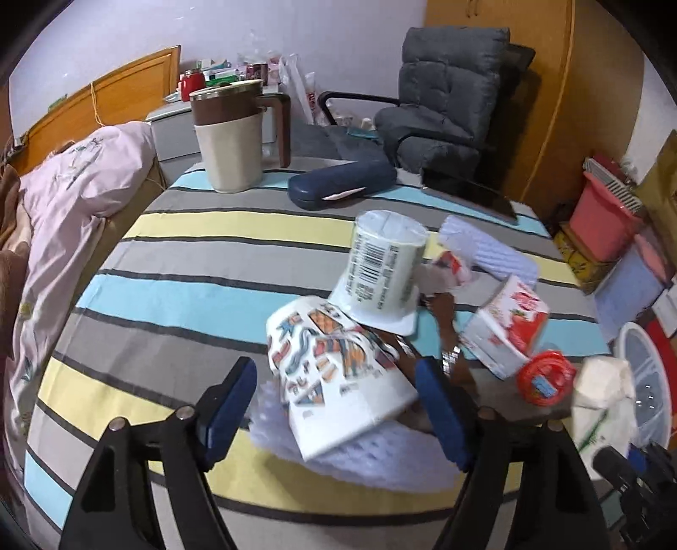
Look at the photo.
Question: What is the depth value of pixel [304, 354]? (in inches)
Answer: Approximately 4.7in.

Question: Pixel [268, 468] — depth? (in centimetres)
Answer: Approximately 11.3cm.

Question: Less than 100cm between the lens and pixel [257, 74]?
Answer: Yes.

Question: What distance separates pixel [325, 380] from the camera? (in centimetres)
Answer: Approximately 10.9cm.

